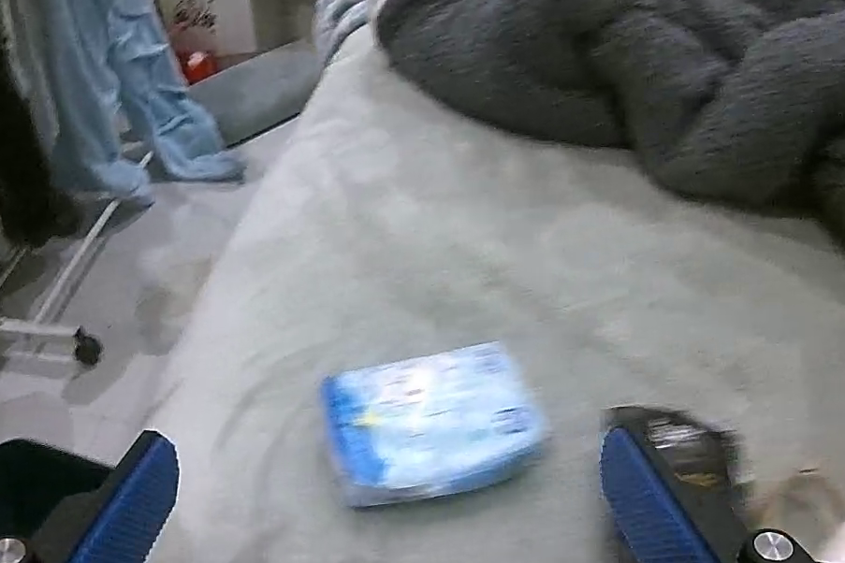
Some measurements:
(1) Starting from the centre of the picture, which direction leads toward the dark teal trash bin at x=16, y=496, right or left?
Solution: left
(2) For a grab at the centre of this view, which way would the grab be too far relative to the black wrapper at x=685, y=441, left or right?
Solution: left
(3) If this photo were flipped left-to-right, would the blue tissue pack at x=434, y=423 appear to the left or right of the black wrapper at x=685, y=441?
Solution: right
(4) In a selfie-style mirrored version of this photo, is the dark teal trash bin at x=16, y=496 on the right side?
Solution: yes
